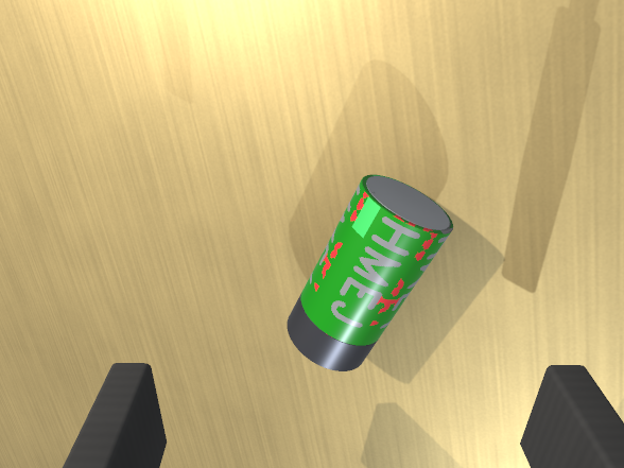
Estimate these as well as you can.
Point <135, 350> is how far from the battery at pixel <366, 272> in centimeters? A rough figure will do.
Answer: 13 centimeters
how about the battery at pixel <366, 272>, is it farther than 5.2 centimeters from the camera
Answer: yep
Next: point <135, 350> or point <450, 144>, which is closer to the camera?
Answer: point <450, 144>
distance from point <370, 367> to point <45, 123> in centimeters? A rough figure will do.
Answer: 15 centimeters
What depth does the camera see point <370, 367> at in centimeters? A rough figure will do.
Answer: 16 centimeters
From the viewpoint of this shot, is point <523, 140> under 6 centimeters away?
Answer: nope
